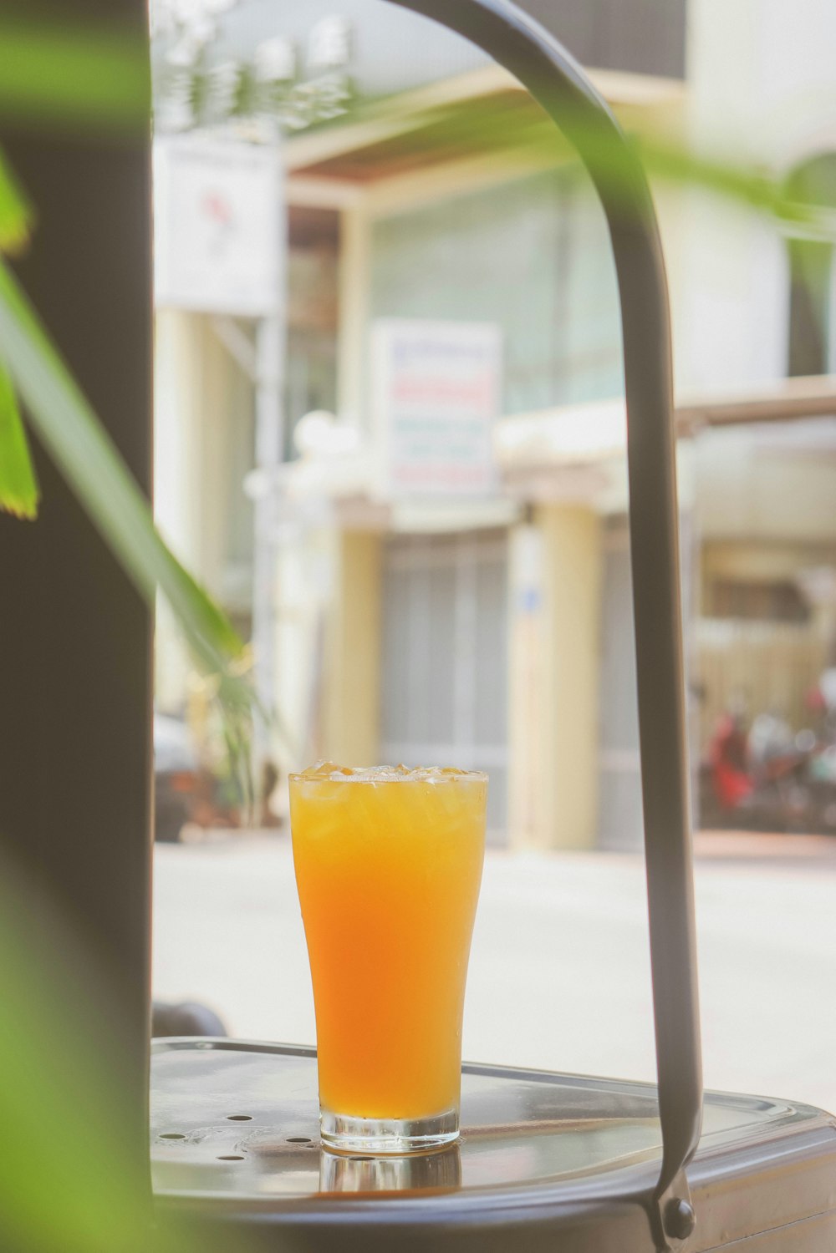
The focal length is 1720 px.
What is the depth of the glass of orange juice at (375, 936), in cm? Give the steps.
Opposite edges: (385, 768), (385, 1156)
True size: about 17.8 cm
Size in pixels = 1156 - 768 = 388 px
Distance = focal length * true size / size in pixels = 1720 * 17.8 / 388 = 78.9 cm
